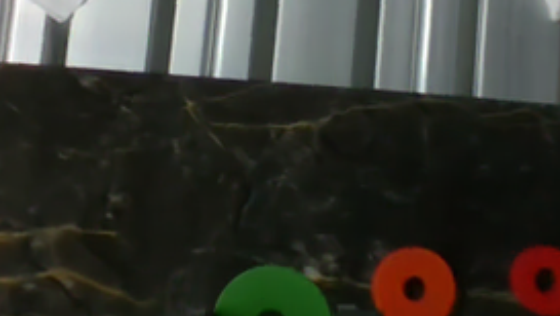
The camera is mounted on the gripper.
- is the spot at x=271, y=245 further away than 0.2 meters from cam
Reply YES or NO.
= YES
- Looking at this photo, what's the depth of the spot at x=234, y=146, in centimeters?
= 35.3
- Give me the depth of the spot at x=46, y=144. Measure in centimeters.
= 35.2
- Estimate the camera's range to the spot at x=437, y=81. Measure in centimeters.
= 35.6
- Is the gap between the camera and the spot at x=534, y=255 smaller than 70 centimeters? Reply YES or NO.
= YES
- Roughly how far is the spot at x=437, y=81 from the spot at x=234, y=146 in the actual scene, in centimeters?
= 8.2
